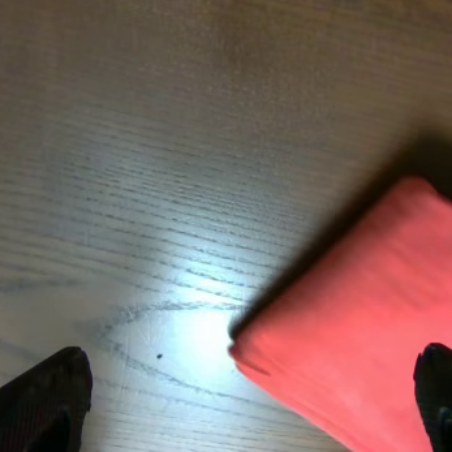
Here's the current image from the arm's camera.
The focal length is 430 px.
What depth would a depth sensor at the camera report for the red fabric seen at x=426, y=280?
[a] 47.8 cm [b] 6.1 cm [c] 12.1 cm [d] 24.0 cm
d
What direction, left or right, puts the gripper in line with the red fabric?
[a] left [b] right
b
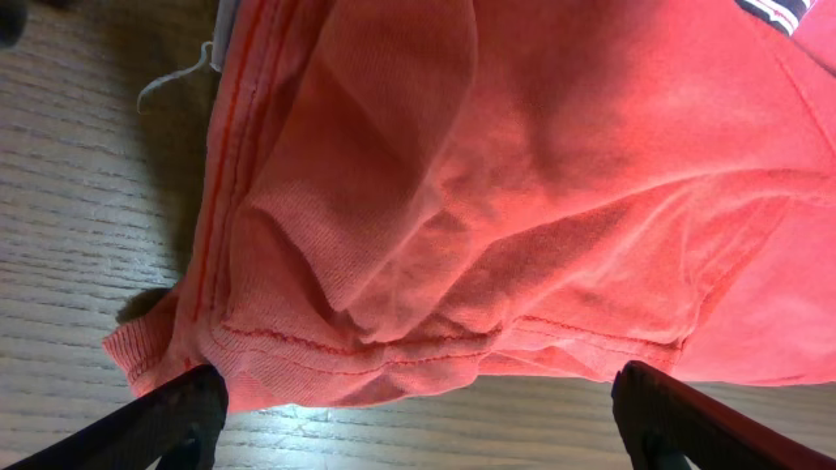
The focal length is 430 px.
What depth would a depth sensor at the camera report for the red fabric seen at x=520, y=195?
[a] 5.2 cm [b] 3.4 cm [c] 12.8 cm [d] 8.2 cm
c
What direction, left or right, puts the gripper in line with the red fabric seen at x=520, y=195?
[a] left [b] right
b
